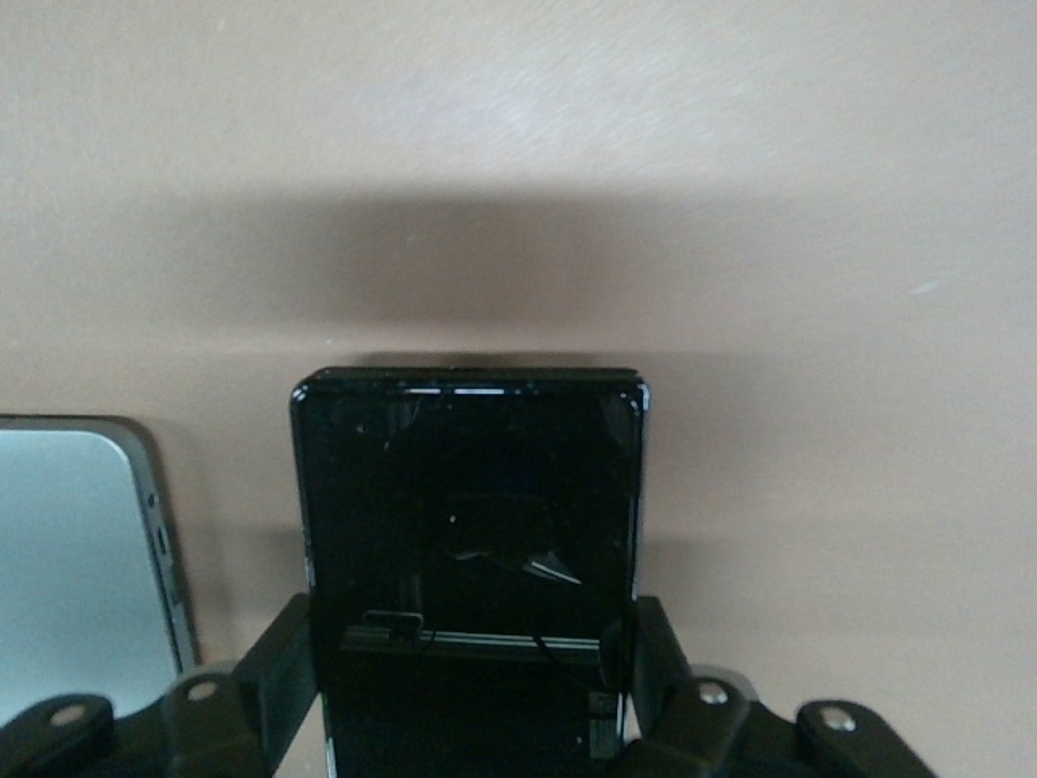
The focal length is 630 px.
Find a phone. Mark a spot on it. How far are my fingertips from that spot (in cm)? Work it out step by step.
Where the fingertips would meet: at (481, 619), depth ≈ 16.4 cm
Phone: at (470, 495), depth ≈ 12.7 cm
Ahead = object depth - fingertip depth = 12.7 - 16.4 = -3.7 cm
Right of the fingertips ≈ 0.0 cm
Down from the fingertips ≈ -3.9 cm
Straight-line distance = √(ahead² + right² + down²) = √((-3.7)² + 0.0² + (-3.9)²) = 5.4 cm
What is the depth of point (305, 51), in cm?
13.2
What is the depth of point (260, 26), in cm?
13.1
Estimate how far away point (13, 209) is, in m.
0.143
